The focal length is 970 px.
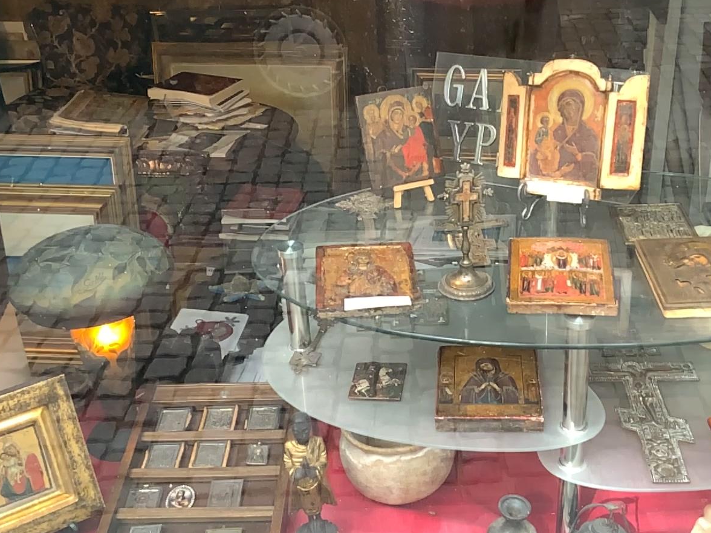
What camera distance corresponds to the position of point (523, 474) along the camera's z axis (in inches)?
60.1

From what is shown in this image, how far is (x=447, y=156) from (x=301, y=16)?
213mm

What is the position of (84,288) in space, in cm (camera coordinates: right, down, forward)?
(-40, 3, 146)

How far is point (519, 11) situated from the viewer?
925 mm

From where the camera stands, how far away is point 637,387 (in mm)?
1450

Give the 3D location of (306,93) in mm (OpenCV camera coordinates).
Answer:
(-49, -175, 980)

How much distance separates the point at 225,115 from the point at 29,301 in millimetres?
643

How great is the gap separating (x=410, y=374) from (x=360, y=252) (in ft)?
0.69

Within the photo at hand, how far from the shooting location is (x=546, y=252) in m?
1.27

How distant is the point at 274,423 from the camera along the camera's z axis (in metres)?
1.63

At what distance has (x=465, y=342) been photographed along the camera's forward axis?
122cm

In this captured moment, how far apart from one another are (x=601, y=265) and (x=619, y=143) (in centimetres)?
26

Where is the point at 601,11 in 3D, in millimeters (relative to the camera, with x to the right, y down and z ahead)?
(237, -246, 916)

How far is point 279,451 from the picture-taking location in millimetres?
1576

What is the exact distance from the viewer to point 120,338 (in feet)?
4.82

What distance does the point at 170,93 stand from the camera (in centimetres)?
98
